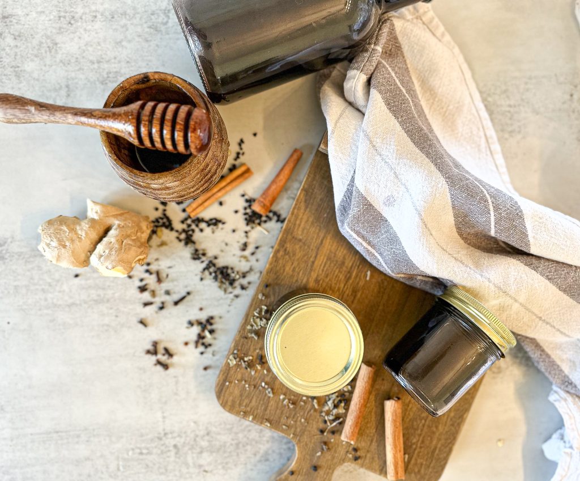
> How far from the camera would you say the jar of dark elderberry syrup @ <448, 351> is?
Approximately 17.8 in
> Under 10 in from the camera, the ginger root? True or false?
False
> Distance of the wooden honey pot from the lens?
Approximately 17.8 in
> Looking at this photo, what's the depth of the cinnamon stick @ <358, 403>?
Approximately 19.4 in
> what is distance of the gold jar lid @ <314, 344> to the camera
Approximately 18.7 in
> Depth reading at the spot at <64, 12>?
Approximately 19.5 in
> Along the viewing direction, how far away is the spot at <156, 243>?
Approximately 20.1 in
